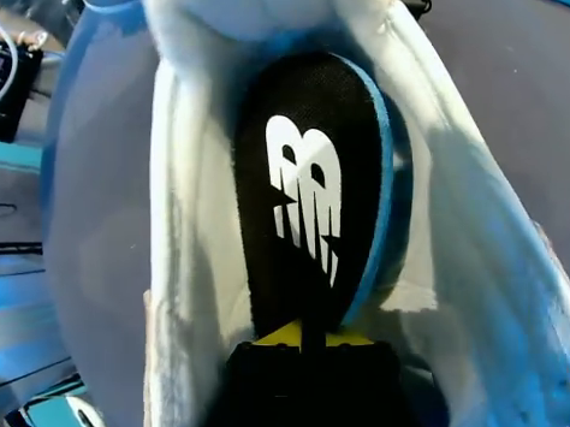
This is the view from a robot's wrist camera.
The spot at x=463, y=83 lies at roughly 12cm from the camera.
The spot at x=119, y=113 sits 19cm from the camera.
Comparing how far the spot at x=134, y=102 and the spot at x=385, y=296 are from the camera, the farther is the spot at x=134, y=102.
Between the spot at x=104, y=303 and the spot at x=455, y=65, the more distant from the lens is the spot at x=104, y=303.
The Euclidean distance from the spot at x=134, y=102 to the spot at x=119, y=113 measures 2cm.
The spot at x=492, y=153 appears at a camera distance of 11cm.
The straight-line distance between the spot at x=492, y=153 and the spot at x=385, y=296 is 11cm.
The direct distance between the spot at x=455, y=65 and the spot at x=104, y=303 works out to 34cm.
